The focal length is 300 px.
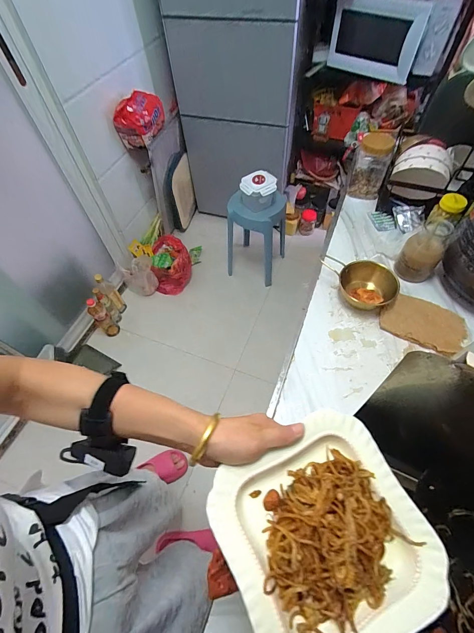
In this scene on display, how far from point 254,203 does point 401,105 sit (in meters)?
1.124

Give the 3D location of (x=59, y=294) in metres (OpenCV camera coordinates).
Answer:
(-0.859, -0.105, 1.451)

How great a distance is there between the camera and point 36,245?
1505 mm

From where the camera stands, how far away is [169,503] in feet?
2.693

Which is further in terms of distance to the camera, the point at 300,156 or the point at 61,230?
the point at 300,156

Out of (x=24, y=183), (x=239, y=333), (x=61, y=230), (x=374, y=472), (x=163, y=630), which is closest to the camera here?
(x=374, y=472)

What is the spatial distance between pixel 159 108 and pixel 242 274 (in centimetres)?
95.2

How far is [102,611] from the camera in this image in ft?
1.089

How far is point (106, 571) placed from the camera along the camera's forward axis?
358mm

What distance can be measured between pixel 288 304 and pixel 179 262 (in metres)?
0.649

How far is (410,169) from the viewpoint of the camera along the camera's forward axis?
2.704 ft

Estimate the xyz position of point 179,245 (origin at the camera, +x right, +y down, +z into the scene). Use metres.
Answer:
(-0.338, -0.414, 1.753)

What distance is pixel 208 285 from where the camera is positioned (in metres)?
1.885

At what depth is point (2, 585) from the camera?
0.196m

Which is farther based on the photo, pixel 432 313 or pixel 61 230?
pixel 61 230

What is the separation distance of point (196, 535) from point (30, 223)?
155.5cm

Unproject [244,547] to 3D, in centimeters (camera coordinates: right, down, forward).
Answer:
(0.8, 22.9, 29.8)

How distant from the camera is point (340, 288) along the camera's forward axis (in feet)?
2.612

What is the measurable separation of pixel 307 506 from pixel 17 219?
1.706 meters

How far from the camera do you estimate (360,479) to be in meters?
0.339

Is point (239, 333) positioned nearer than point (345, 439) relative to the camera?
No

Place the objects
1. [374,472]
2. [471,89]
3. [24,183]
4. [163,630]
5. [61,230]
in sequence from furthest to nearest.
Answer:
[61,230], [24,183], [471,89], [163,630], [374,472]

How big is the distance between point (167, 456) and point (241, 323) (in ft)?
2.822
